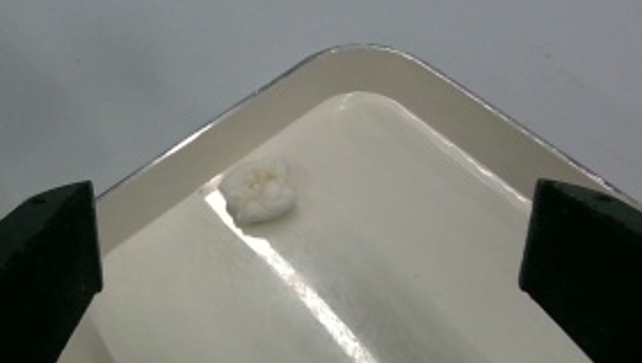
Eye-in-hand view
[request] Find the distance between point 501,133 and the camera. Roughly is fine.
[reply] 6 inches
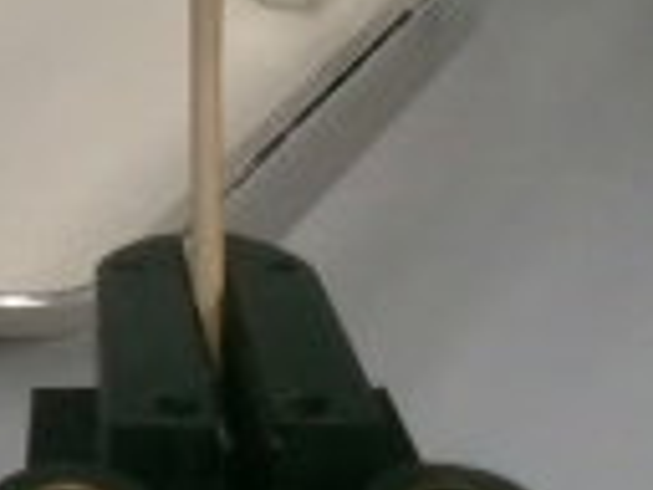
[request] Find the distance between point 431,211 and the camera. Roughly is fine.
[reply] 8 inches
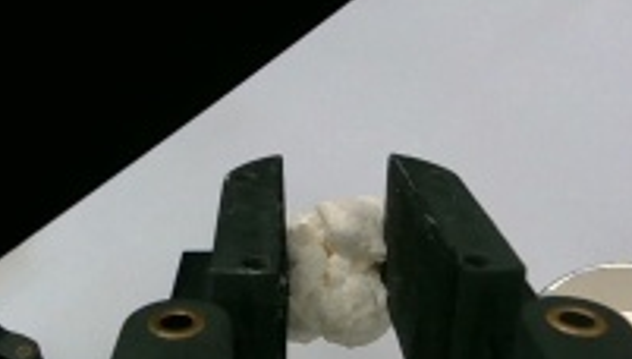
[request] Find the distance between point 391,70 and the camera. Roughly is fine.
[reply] 17 inches
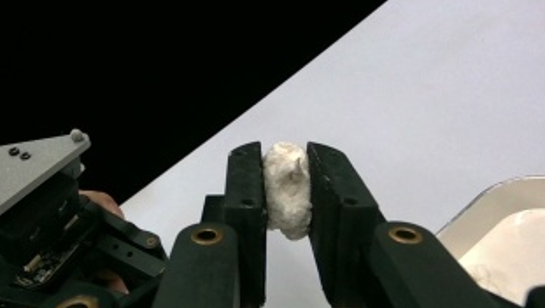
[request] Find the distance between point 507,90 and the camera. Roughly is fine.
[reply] 11 inches
